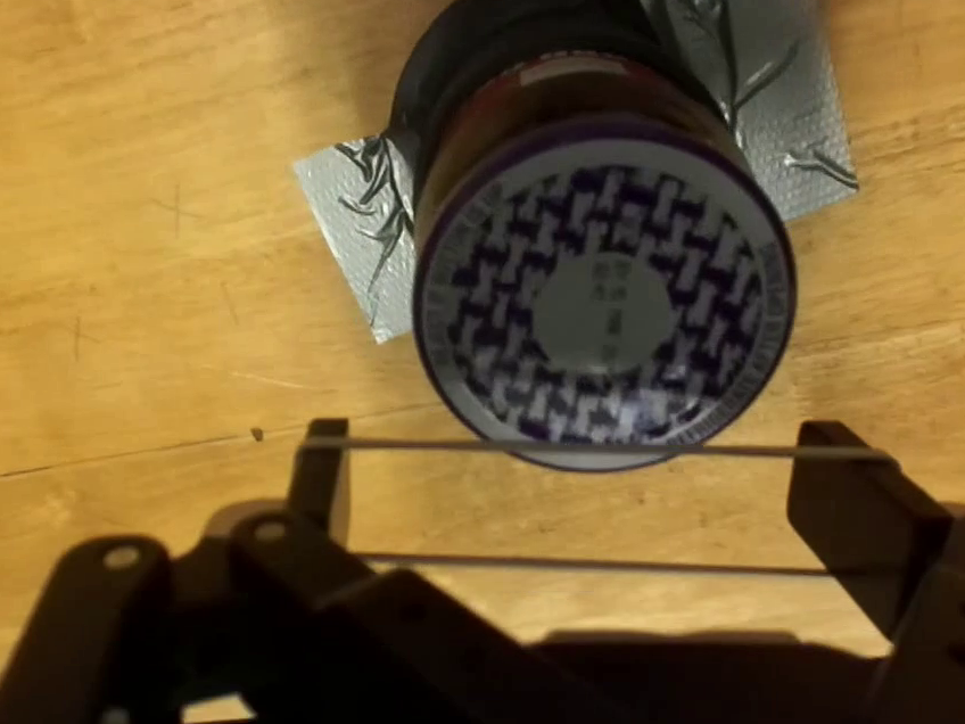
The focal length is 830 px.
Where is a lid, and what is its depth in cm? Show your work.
Location: (607, 288)
Edges: (417, 280), (793, 280)
Size in the image = 793 - 417 = 376 px
True size ≈ 6.4 cm
Distance from the camera = focal length * true size / size in the image = 830 * 6.4 / 376 = 14.1 cm
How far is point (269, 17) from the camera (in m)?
0.26
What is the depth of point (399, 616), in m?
0.09
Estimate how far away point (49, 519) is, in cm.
35.8
